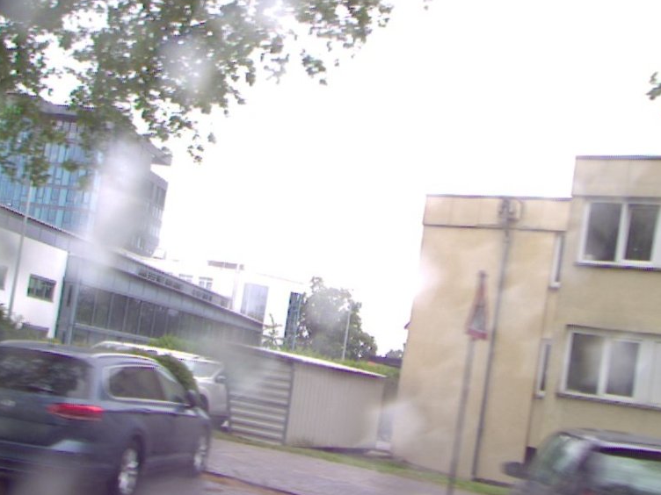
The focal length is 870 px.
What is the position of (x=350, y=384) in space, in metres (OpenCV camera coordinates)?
(0.51, 3.40, 21.98)

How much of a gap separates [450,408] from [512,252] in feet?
14.5

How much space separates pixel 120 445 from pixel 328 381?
13080 millimetres

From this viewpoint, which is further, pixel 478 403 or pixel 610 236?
pixel 478 403

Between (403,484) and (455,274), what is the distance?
36.3ft

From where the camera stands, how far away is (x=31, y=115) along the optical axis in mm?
14216

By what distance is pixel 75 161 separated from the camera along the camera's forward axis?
15955 millimetres

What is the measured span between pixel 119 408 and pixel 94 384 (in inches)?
16.8

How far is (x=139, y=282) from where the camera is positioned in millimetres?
71108

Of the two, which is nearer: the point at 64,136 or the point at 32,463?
the point at 32,463

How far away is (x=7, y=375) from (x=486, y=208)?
18.0 meters

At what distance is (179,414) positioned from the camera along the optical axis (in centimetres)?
1007

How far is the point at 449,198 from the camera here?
24.8 meters

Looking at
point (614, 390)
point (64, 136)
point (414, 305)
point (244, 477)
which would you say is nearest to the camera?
point (244, 477)

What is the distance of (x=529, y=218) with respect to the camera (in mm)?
23551

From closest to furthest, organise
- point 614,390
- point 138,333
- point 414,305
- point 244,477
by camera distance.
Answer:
point 244,477 < point 614,390 < point 414,305 < point 138,333

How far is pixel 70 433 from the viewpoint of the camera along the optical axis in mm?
7798

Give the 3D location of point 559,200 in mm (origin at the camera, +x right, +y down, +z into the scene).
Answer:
(6071, -1155, 23245)

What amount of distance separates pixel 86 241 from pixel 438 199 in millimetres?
47565

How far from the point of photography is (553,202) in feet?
76.5

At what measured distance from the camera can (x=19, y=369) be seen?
7.91 meters

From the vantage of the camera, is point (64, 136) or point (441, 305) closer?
point (64, 136)

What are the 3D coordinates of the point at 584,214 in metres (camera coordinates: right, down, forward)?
(5.59, -0.66, 19.25)
